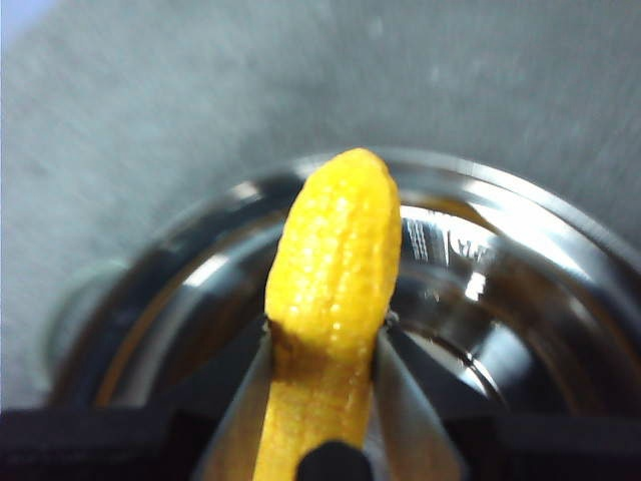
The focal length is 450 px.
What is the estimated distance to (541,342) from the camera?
19.5 centimetres

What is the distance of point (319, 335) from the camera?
115mm

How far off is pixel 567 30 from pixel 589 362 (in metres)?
0.273

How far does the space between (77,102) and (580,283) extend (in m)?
0.480

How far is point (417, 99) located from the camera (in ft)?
1.161

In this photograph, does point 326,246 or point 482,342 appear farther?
point 482,342

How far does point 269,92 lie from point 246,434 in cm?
34.5

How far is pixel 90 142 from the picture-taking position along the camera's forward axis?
43.3 cm

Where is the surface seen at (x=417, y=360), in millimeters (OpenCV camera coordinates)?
(20, 27, 102)

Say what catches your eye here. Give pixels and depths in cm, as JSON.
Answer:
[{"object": "stubby yellow corn cob", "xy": [332, 270], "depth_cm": 11.3}]

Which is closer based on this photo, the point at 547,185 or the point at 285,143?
the point at 547,185

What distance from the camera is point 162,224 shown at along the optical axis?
37.2cm

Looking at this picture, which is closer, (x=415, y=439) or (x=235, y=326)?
(x=415, y=439)

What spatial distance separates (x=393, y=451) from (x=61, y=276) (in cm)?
36.0

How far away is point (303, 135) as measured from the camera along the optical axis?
370 mm

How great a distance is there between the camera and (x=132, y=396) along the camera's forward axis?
7.97 inches

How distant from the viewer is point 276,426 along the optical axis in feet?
0.398

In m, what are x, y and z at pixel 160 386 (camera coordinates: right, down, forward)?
(-0.078, 0.068, 0.211)
